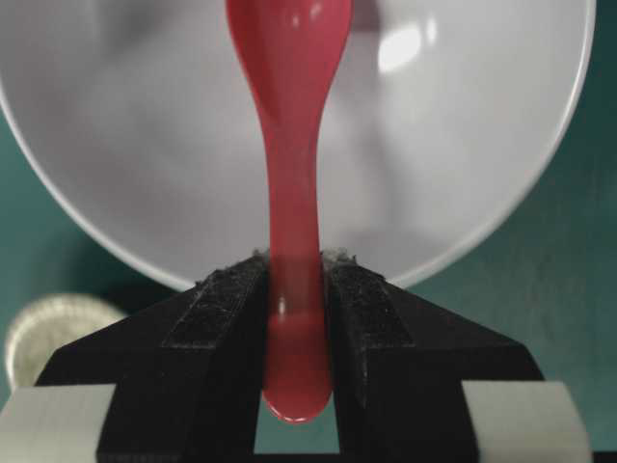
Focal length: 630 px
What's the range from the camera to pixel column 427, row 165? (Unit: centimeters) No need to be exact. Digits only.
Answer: 20
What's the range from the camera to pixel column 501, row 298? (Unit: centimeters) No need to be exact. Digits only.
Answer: 24
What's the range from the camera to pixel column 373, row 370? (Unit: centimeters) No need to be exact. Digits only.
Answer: 9
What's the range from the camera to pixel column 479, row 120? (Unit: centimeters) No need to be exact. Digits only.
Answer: 19
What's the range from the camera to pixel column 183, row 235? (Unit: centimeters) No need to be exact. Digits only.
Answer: 20
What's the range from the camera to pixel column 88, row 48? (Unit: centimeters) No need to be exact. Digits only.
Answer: 20
